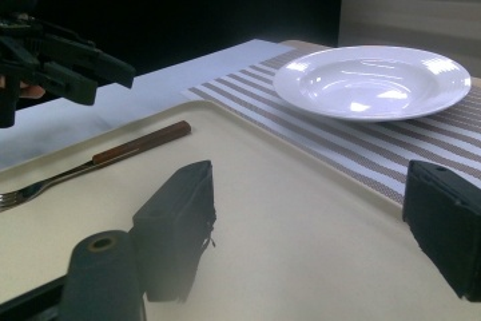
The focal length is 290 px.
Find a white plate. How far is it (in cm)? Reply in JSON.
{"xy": [369, 83], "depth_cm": 37.1}
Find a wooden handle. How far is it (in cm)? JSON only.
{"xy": [175, 130], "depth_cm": 30.8}
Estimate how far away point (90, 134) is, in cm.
34.3
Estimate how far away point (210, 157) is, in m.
0.278
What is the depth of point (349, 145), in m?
0.279
